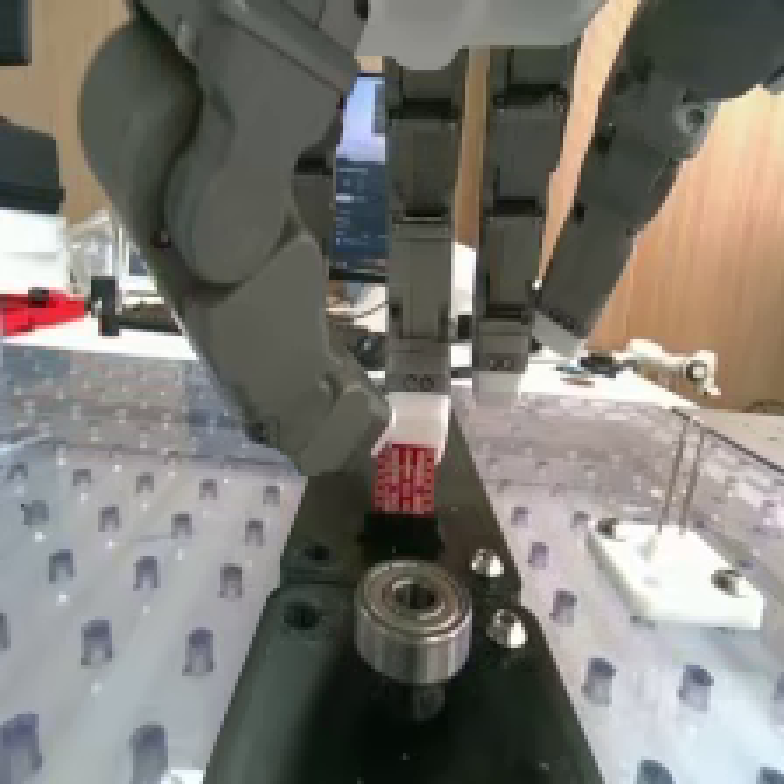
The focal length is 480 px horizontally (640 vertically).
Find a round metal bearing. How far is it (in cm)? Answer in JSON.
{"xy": [414, 621], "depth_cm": 9.2}
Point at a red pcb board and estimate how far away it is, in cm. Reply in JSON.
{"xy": [404, 481], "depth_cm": 15.5}
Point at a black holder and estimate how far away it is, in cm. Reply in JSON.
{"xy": [397, 540], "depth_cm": 14.9}
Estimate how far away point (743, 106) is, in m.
2.52
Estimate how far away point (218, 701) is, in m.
0.10
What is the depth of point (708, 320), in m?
2.68
